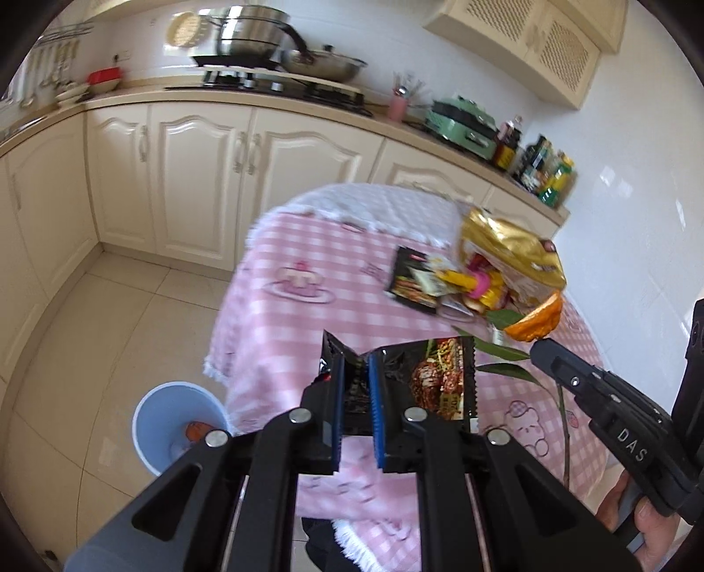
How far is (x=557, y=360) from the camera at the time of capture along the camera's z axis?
4.64 inches

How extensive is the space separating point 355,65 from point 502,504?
1.12 m

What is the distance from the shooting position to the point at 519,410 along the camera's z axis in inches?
7.76

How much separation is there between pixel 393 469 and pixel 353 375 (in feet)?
0.20

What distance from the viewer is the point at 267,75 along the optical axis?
66.9 centimetres

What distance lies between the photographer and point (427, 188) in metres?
0.81

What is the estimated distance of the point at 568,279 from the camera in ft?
2.68

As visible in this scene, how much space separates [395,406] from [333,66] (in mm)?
1013

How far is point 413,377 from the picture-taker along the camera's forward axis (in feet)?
0.42

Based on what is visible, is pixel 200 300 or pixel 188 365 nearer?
pixel 188 365

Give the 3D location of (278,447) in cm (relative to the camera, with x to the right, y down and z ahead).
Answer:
(-2.1, 4.2, 6.3)

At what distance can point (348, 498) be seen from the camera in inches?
5.42

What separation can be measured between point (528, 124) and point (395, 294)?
1.54 meters

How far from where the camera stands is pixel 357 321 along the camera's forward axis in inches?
8.50

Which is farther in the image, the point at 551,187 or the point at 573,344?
the point at 551,187

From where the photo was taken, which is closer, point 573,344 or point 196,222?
point 573,344

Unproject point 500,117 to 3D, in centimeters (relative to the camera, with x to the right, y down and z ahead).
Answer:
(77.0, -93.4, 105.0)

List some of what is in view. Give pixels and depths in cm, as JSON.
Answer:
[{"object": "table", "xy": [308, 247], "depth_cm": 26.7}, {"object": "black snack wrapper", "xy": [440, 379], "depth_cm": 12.9}, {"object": "pale blue bin", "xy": [176, 423], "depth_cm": 55.7}]
